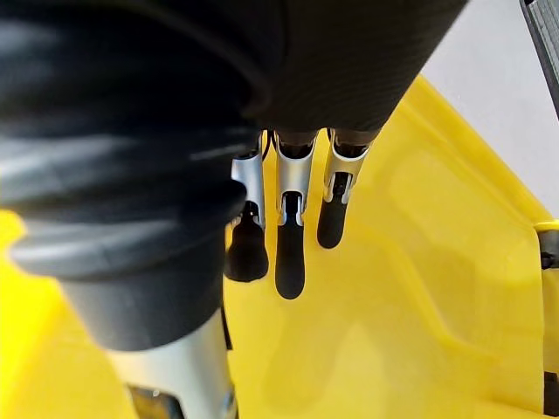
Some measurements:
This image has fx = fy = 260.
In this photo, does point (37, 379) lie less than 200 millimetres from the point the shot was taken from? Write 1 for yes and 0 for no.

1

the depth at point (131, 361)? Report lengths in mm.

66

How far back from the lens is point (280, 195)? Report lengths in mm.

136

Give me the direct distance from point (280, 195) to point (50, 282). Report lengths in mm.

107

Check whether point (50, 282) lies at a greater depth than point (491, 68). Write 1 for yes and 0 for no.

0

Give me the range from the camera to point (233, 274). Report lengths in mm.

127

